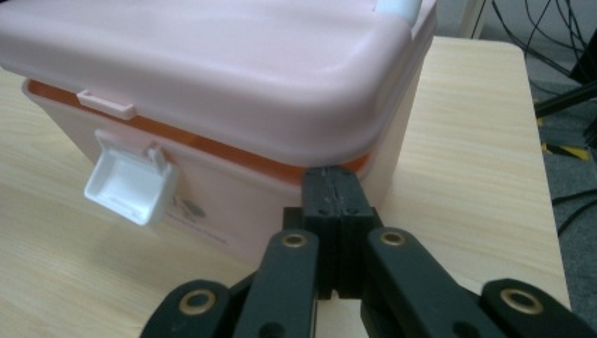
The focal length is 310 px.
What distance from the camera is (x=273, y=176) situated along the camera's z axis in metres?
0.109

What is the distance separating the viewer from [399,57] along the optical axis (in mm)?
109

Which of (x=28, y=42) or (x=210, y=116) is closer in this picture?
(x=210, y=116)

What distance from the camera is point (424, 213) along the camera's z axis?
244mm

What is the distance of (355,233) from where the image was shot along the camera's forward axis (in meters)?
0.076

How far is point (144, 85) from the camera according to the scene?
0.356 feet

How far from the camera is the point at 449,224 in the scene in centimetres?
23.6

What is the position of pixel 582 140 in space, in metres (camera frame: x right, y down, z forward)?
(1.004, -0.102, 1.073)

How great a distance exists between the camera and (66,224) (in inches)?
10.54

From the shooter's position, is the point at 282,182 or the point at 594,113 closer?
the point at 282,182

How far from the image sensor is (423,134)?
1.002ft

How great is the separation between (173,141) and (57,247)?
0.202m

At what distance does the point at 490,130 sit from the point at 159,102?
12.06 inches

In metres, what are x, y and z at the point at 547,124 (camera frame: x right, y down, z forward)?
(0.931, -0.167, 1.135)

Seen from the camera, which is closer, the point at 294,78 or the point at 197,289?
the point at 197,289

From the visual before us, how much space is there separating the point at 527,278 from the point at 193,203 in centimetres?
22.5

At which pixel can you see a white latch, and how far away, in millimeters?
(130,182), 149 millimeters

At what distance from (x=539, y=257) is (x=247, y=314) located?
244mm
